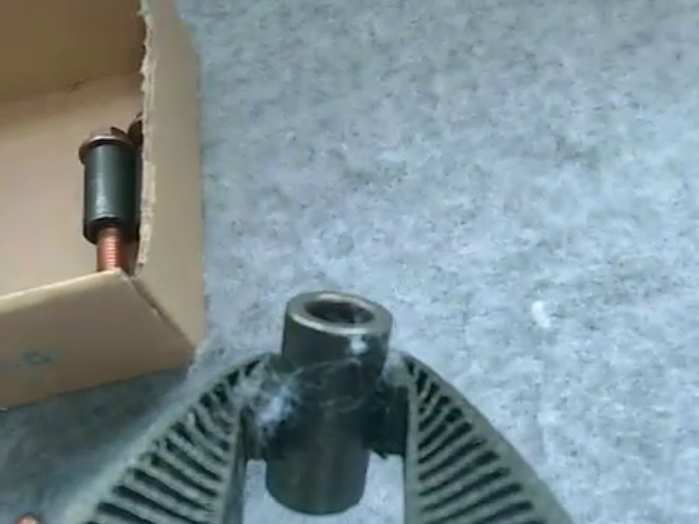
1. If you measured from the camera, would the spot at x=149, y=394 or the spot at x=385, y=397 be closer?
the spot at x=385, y=397
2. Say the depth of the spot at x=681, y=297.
18.8 cm
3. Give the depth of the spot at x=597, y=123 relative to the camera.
22.5 cm
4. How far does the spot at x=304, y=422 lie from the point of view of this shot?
11.0 cm
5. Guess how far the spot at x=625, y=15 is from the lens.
24.9 cm
